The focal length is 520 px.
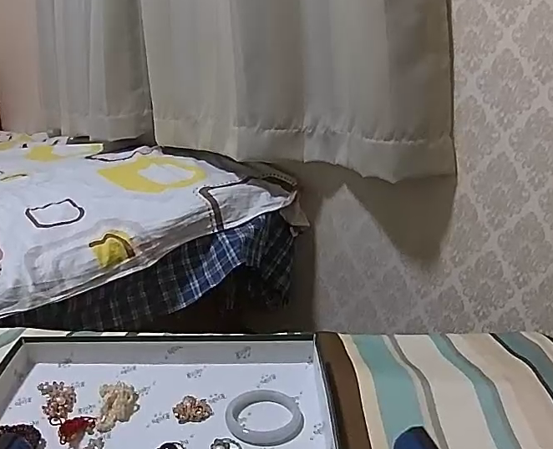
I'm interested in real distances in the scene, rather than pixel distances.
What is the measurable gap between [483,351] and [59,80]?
5.246ft

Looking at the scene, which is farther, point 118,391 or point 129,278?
point 129,278

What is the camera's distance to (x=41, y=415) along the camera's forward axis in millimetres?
436

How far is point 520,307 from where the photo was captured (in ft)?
2.90

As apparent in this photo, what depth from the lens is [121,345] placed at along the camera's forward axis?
0.52 metres

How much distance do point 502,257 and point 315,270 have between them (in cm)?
47.9

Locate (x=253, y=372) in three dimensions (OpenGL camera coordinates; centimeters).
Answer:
(-2.3, -15.4, -51.8)

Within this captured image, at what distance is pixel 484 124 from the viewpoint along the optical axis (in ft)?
2.83

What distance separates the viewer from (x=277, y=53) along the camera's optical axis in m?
1.04

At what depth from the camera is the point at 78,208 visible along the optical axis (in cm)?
99.9

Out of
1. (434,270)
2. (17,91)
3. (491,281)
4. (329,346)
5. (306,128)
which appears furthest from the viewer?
(17,91)

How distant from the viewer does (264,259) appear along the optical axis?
46.31 inches

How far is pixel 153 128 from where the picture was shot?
1501 mm

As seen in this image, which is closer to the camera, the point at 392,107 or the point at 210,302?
the point at 392,107

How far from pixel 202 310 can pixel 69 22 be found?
42.96 inches

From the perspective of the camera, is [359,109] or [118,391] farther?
[359,109]

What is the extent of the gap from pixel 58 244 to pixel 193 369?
0.49 meters

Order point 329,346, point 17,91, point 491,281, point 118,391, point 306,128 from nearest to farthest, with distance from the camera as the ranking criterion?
point 118,391 < point 329,346 < point 491,281 < point 306,128 < point 17,91

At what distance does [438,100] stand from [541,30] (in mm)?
239

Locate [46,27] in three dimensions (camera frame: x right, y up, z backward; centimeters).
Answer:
(-81.9, 76.9, -167.2)

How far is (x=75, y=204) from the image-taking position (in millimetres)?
1013

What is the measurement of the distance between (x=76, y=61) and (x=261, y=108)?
0.81 meters

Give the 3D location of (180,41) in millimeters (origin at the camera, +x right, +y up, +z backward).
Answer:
(-227, 470, -1223)
